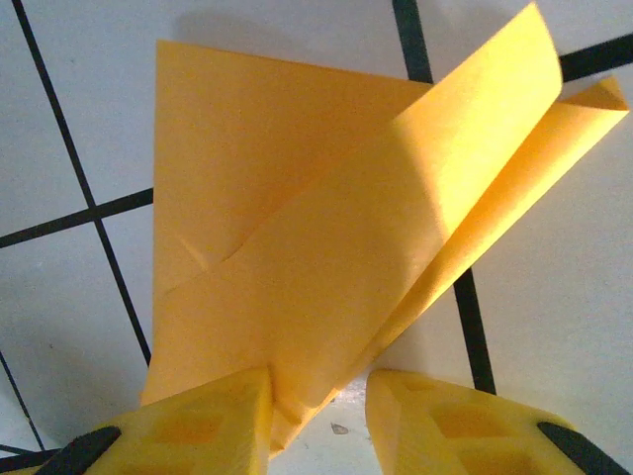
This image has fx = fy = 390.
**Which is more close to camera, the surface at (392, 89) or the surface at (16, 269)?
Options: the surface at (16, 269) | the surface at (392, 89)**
the surface at (392, 89)

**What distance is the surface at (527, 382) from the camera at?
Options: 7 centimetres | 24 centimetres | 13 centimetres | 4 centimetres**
7 centimetres

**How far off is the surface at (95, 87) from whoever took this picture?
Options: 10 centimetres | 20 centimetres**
10 centimetres

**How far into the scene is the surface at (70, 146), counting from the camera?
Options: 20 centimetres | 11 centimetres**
11 centimetres

